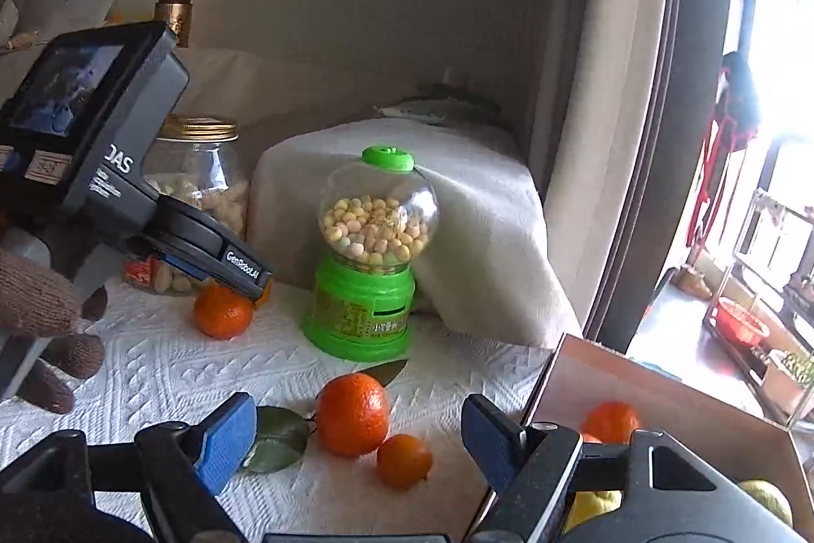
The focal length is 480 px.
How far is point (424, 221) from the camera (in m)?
0.316
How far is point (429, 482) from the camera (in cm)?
24.7
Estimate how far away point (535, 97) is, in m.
0.535
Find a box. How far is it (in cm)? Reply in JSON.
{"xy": [744, 445], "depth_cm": 23.0}
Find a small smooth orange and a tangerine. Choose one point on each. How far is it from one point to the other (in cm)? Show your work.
Small smooth orange: pixel (402, 457), depth ~ 23.7 cm
Tangerine: pixel (352, 407), depth ~ 24.3 cm
Gap in the image plane ~ 3.6 cm
Depth gap = 24.3 - 23.7 = 0.6 cm
Total distance = sqrt(gap in the image plane**2 + depth gap**2) = sqrt(3.6**2 + 0.6**2) = 3.6 cm
